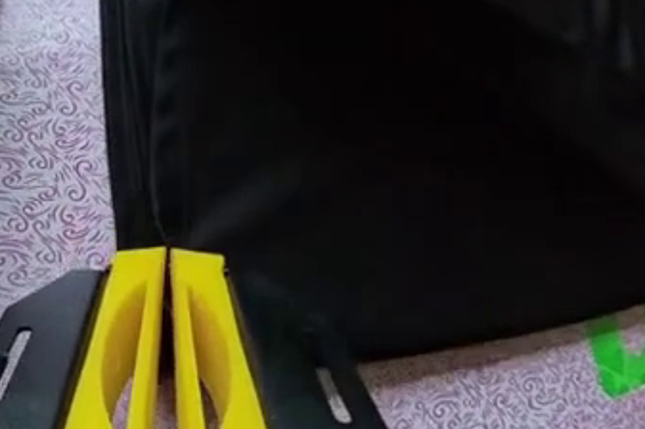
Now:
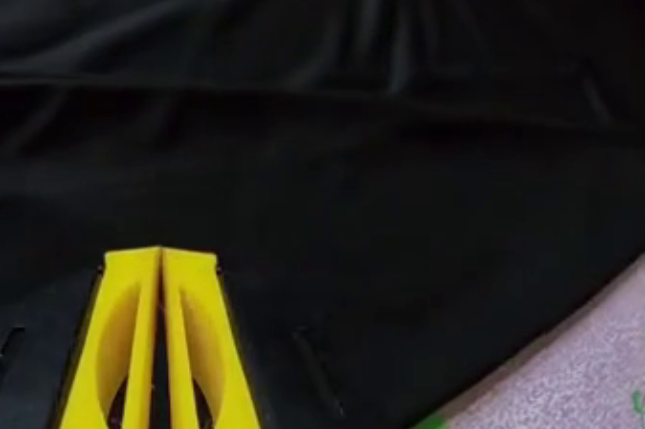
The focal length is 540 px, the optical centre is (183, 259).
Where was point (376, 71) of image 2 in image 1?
[611, 51]
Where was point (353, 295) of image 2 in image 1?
[613, 200]
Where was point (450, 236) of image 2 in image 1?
out of view
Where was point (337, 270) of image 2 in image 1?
[603, 179]
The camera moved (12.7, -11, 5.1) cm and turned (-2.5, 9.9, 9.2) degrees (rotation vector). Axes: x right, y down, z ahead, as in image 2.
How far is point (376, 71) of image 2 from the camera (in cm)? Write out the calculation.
Same point in image 1: (611, 51)
Lens distortion: too large to triangulate
Depth by eye: about 33.5 cm
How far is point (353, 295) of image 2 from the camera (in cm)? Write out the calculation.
Same point in image 1: (613, 200)
Lens distortion: too large to triangulate
Depth by eye: about 27.2 cm
